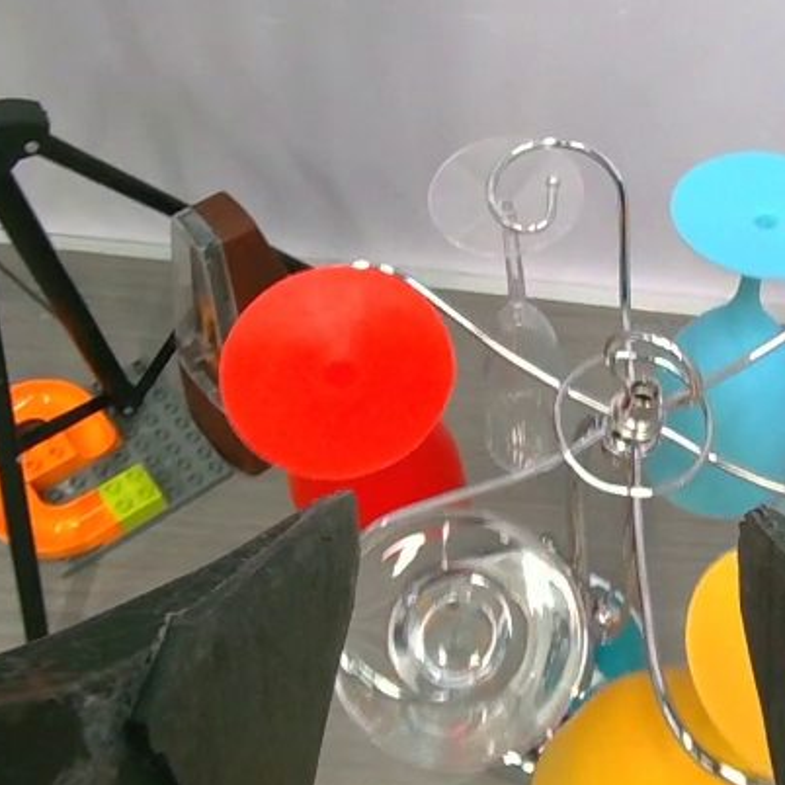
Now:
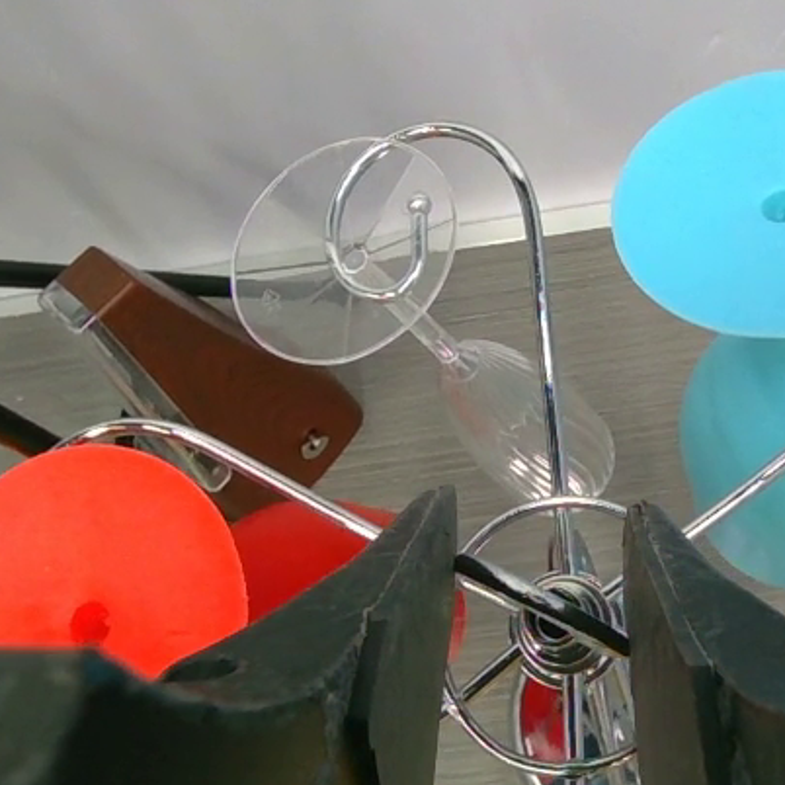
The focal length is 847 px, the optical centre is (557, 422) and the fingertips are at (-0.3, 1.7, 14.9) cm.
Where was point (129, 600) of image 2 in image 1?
[376, 363]
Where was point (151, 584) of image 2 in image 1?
[395, 355]
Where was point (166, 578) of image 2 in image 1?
[406, 353]
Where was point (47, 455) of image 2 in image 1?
[319, 272]
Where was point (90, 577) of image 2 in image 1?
[344, 347]
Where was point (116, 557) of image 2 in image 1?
[367, 337]
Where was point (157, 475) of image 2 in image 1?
[403, 294]
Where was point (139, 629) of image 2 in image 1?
[381, 381]
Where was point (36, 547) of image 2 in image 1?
[311, 324]
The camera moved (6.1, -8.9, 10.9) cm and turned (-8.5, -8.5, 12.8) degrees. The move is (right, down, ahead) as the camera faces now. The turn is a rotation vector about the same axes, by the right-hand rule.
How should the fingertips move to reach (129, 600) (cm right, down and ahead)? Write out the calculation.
Same point in image 1: (376, 363)
Lens distortion: small
Without the rotation = (376, 363) rotated by (8.5, 8.5, -12.8) degrees = (479, 266)
Parallax in x = 479 - 129 = 350 px
Pixels from centre = 479 - 557 = -78 px
Depth = (focal length * move right - pixels from centre * move ahead) / parallax = (847 * 6.1 - (-78) * 10.9) / 350 = (5166.7 - (-850.2)) / 350 = 6016.9 / 350 = 17.2 cm
Right of the camera = (x - centre x) * depth / focal length = (129 - 557) * 17.2 / 847 = -8.7 cm
Down from the camera = (y - centre y) * depth / focal length = (600 - 422) * 17.2 / 847 = 3.6 cm
From the fingertips = (right, down, depth) - fingertips = (-8.7, 3.6, 17.2) - (-0.3, 1.7, 14.9) = (-8.4, 1.9, 2.3) cm
Between the fingers? no
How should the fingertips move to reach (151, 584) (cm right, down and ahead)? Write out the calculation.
Same point in image 1: (395, 355)
Lens distortion: small
Without the rotation = (395, 355) rotated by (8.5, 8.5, -12.8) degrees = (495, 253)
Parallax in x = 495 - 151 = 344 px
Pixels from centre = 495 - 557 = -62 px
Depth = (focal length * move right - pixels from centre * move ahead) / parallax = (847 * 6.1 - (-62) * 10.9) / 344 = (5166.7 - (-675.8)) / 344 = 5842.5 / 344 = 17.0 cm
Right of the camera = (x - centre x) * depth / focal length = (151 - 557) * 17.0 / 847 = -8.1 cm
Down from the camera = (y - centre y) * depth / focal length = (584 - 422) * 17.0 / 847 = 3.3 cm
From the fingertips = (right, down, depth) - fingertips = (-8.1, 3.3, 17.0) - (-0.3, 1.7, 14.9) = (-7.8, 1.6, 2.1) cm
Between the fingers? no
